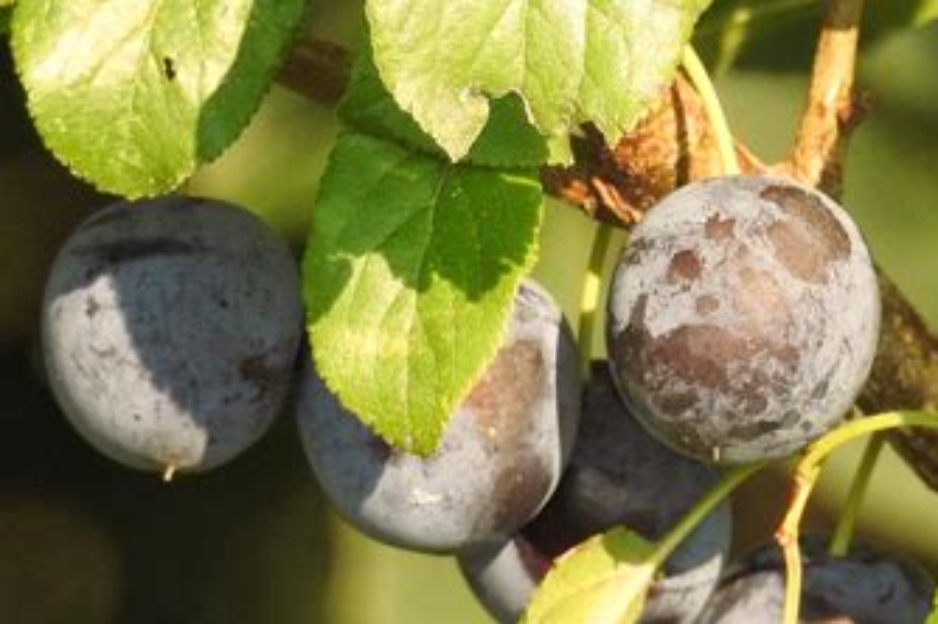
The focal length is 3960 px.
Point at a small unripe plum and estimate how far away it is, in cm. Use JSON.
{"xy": [742, 319], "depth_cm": 43.3}
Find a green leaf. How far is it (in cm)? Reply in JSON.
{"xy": [414, 279], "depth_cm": 42.4}
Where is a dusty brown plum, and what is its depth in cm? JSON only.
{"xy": [608, 504], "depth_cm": 47.6}
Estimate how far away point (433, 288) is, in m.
0.424
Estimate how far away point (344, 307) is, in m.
0.425
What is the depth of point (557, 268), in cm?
59.7
